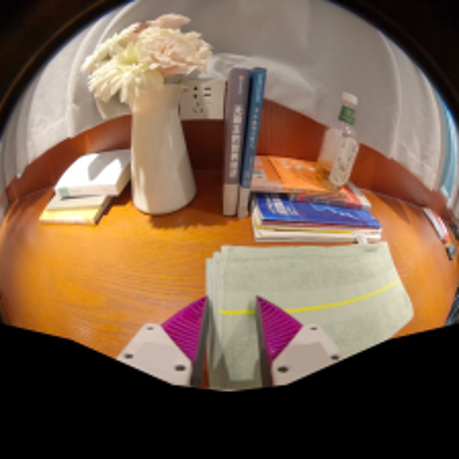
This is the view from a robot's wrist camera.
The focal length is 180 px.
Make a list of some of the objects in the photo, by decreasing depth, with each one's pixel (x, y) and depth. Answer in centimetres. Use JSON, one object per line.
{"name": "orange book", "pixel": [271, 173], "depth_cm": 33.1}
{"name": "blue book", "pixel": [271, 205], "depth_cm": 29.9}
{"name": "white power outlet", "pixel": [201, 99], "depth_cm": 27.6}
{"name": "white vase", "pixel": [162, 183], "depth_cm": 27.3}
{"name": "clear plastic bottle", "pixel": [339, 150], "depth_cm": 24.5}
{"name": "green cloth", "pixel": [355, 294], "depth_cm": 19.9}
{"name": "blue book", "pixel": [251, 119], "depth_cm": 19.6}
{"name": "gray book", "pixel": [238, 80], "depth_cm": 16.0}

